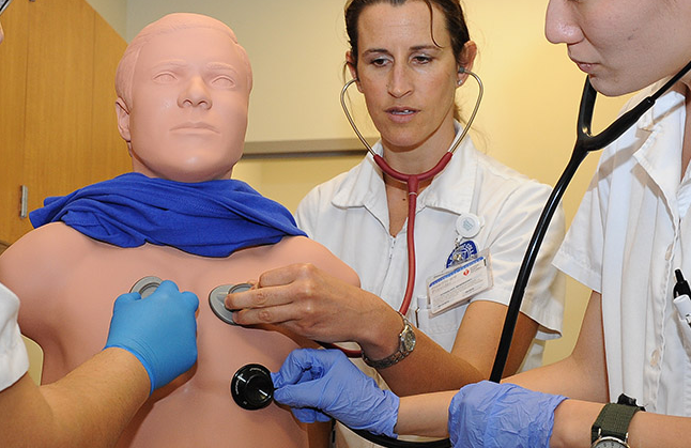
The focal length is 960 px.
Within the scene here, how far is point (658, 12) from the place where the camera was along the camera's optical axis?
3.99 ft

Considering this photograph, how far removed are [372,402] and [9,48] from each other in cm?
161

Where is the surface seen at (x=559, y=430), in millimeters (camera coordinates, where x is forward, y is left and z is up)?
(1211, -262, -253)

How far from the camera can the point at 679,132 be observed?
1415 millimetres

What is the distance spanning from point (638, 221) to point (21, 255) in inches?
34.4

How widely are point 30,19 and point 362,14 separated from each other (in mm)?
1038

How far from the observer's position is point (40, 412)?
849mm

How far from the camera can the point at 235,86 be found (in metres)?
1.47

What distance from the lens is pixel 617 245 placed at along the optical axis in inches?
58.0

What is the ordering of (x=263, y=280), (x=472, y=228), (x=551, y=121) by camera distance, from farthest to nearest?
(x=551, y=121), (x=472, y=228), (x=263, y=280)

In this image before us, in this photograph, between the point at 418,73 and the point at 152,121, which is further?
the point at 418,73

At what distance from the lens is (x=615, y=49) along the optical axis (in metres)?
1.26

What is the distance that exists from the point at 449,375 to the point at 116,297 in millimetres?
543

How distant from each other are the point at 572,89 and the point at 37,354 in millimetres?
2391

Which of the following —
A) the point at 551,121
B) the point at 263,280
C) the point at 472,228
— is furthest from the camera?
the point at 551,121

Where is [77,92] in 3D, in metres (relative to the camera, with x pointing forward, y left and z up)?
(2.98, 0.85, 0.42)

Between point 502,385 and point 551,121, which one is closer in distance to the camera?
point 502,385

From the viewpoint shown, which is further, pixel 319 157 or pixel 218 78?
pixel 319 157

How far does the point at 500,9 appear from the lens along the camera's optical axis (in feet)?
13.6

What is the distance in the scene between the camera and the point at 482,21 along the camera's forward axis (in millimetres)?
4141

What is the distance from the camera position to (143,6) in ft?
14.1

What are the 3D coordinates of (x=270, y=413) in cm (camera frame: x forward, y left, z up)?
(134, 11, -26)

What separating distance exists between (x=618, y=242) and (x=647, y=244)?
0.10 metres
